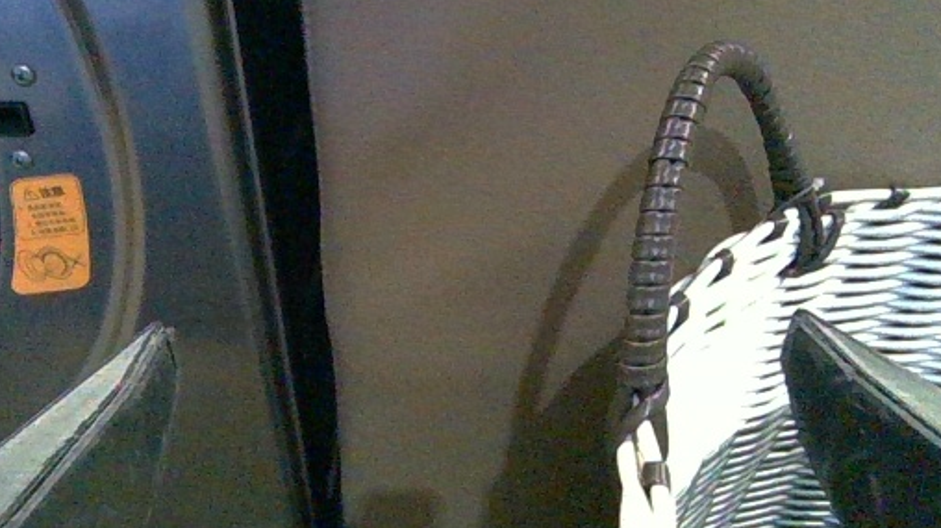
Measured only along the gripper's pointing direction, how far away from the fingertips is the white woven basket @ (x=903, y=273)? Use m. 0.191 metres
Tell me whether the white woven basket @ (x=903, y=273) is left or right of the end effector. Right
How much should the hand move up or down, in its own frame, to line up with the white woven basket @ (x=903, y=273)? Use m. 0.139 metres down
